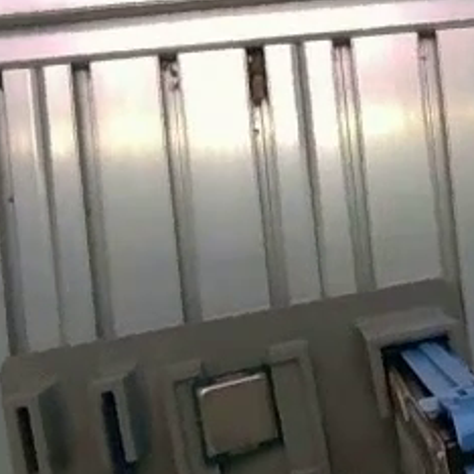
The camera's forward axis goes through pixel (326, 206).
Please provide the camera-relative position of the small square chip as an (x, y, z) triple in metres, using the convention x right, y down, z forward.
(-0.040, 0.090, 0.348)
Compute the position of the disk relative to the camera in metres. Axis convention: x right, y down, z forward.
(0.036, 0.068, 0.211)
